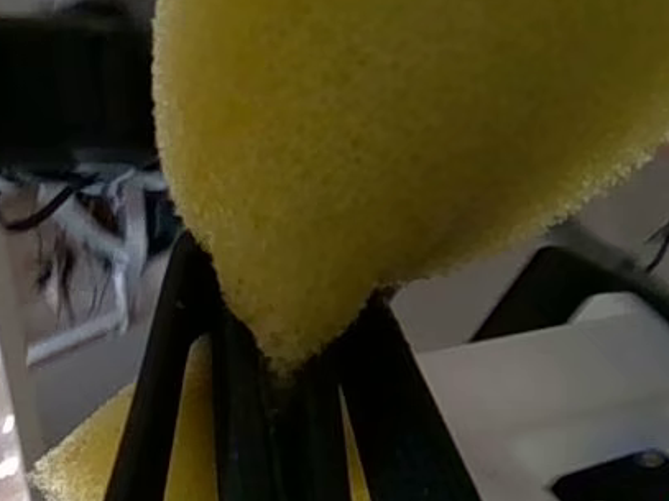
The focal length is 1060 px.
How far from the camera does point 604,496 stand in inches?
14.49

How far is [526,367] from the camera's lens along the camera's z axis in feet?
1.350

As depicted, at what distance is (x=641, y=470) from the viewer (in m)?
0.398

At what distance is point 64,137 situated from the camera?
0.494m

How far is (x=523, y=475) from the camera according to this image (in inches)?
13.84

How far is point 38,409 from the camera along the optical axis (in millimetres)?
1664
